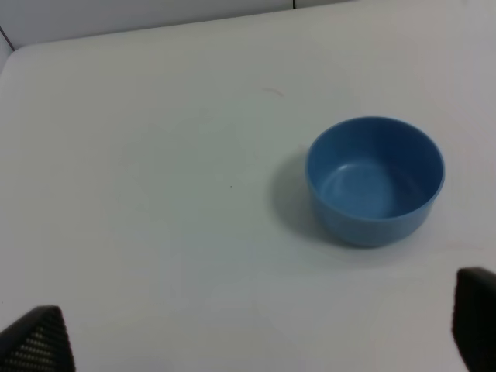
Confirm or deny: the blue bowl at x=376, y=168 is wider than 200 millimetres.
nope
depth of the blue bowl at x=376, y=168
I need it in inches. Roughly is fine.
18
